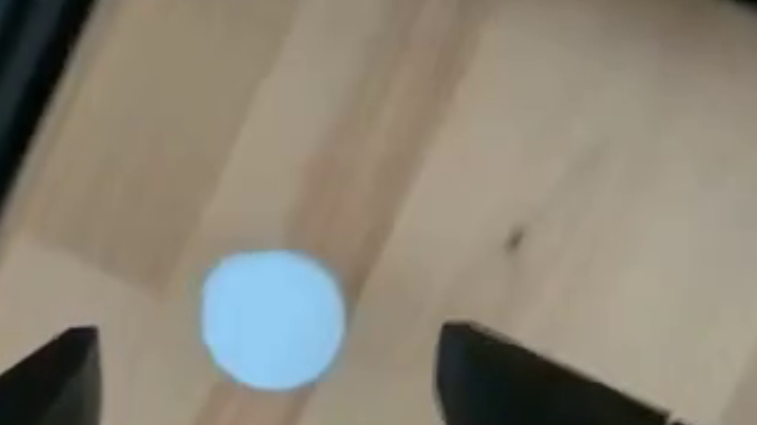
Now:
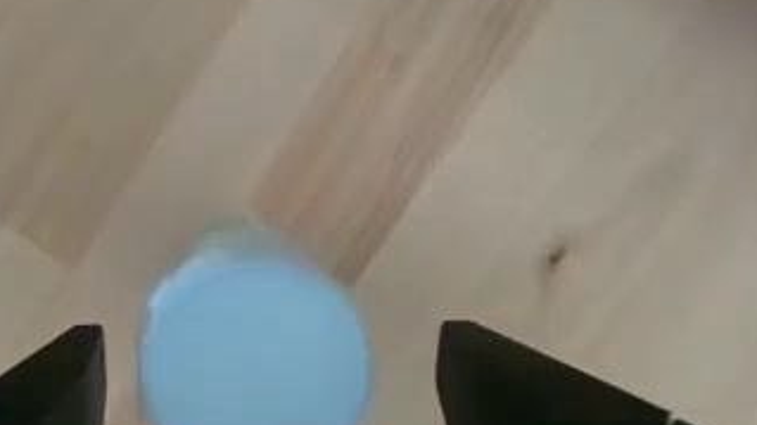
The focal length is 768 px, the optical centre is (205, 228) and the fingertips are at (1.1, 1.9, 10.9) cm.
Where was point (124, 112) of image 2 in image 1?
[182, 182]
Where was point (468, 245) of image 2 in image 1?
[446, 243]
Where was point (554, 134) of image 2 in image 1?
[497, 149]
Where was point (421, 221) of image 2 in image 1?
[407, 231]
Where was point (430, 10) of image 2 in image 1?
[389, 73]
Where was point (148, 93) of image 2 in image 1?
[197, 166]
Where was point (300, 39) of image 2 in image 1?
[299, 110]
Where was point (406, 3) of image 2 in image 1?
[371, 71]
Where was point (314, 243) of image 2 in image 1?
[330, 259]
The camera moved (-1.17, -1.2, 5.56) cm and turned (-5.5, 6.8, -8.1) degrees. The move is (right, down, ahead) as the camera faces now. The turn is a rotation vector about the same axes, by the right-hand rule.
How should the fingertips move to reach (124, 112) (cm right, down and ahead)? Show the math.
Same point in image 1: (182, 182)
Lens distortion: small
Without the rotation = (182, 182) rotated by (5.5, -6.8, 8.1) degrees = (102, 97)
Shift in x = 102 - 124 = -22 px
Pixels from centre = 102 - 205 = -103 px
Depth = (focal length × move right - pixels from centre × move ahead) / shift = (768 × (-1.17) - (-103) × 5.56) / (-22) = (-898.56 - (-572.68)) / (-22) = -325.88 / (-22) = 14.8 cm
Right of the camera = (x - centre x) × depth / focal length = (124 - 205) × 14.8 / 768 = -1.6 cm
Down from the camera = (y - centre y) × depth / focal length = (112 - 228) × 14.8 / 768 = -2.2 cm
From the fingertips = (right, down, depth) - fingertips = (-1.6, -2.2, 14.8) - (1.1, 1.9, 10.9) = (-2.7, -4.1, 3.9) cm
Would the fingertips close on that exact spot? no
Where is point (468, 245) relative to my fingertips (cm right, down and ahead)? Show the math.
Same point in image 1: (446, 243)
Lens distortion: small
Without the rotation = (446, 243) rotated by (5.5, -6.8, 8.1) degrees = (350, 197)
Shift in x = 350 - 468 = -118 px
Pixels from centre = 350 - 205 = 145 px
Depth = (focal length × move right - pixels from centre × move ahead) / shift = (768 × (-1.17) - 145 × 5.56) / (-118) = (-898.56 - 806.2) / (-118) = -1704.76 / (-118) = 14.4 cm
Right of the camera = (x - centre x) × depth / focal length = (468 - 205) × 14.4 / 768 = 4.9 cm
Down from the camera = (y - centre y) × depth / focal length = (245 - 228) × 14.4 / 768 = 0.3 cm
From the fingertips = (right, down, depth) - fingertips = (4.9, 0.3, 14.4) - (1.1, 1.9, 10.9) = (3.8, -1.6, 3.5) cm
Would the fingertips close on that exact spot? no
